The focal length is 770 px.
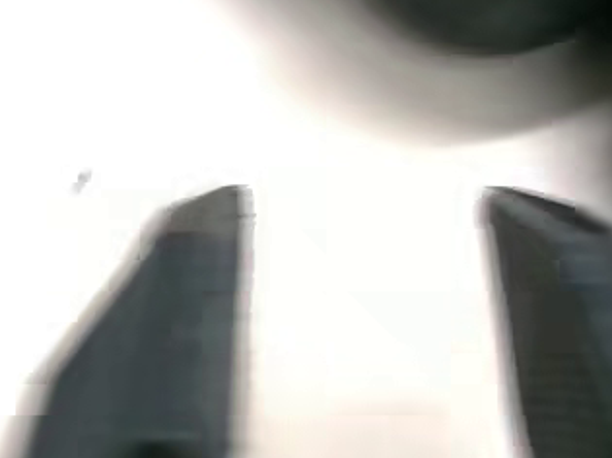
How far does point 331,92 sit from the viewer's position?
15.0cm

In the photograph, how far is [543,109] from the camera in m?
0.146

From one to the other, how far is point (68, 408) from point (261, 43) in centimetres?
11.2

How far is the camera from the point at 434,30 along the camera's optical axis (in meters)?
0.152

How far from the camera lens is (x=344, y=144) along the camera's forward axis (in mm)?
141

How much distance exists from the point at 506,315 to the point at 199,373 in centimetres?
4.1

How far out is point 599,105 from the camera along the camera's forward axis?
0.479 ft

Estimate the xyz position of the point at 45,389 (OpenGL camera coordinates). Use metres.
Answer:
(-0.021, -0.013, -0.062)

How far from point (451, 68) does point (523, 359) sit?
0.282ft

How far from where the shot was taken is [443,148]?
0.459 feet

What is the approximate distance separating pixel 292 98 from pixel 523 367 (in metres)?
0.084

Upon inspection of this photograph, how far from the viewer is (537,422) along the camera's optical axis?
77 millimetres

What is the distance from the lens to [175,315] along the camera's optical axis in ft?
0.221

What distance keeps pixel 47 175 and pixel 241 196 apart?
70 millimetres

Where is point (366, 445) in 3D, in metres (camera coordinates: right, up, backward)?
(0.008, -0.029, -0.101)

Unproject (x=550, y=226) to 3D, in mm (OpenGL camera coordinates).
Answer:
(25, 0, -78)

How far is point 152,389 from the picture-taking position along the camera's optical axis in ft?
0.201
